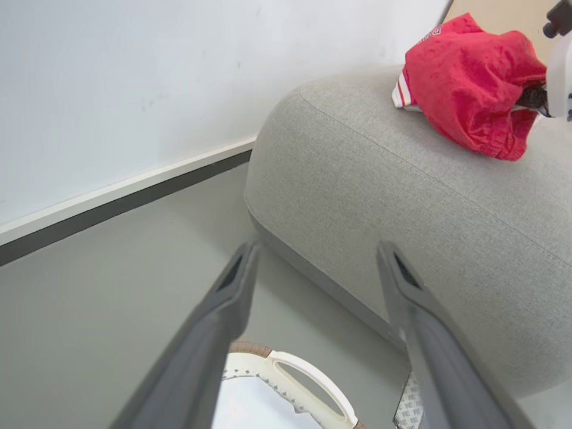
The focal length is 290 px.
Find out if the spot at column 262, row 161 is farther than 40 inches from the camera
no
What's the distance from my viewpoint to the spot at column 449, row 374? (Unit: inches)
2.3
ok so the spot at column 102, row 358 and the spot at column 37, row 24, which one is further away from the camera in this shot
spot at column 102, row 358
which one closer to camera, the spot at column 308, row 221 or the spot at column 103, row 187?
spot at column 308, row 221
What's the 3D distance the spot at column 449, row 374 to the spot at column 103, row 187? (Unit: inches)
23.7
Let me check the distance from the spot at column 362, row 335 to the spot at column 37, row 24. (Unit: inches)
25.3
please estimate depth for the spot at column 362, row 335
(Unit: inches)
20.7
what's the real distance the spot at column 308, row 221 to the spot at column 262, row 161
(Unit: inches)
4.7
